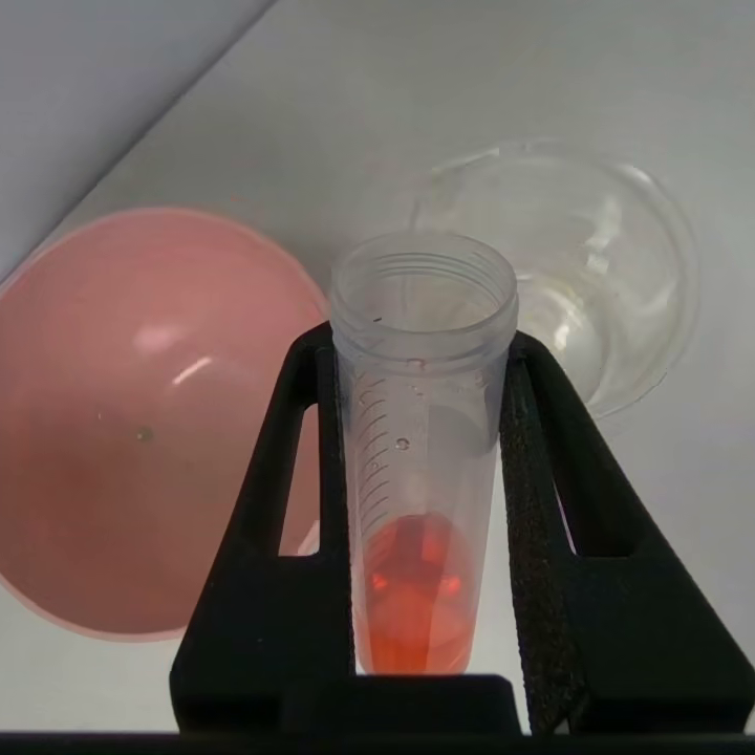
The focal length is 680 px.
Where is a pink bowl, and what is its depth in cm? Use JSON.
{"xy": [138, 328], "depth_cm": 28.8}
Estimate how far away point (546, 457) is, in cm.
9.4
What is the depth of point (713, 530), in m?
0.264
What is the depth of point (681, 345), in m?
0.277
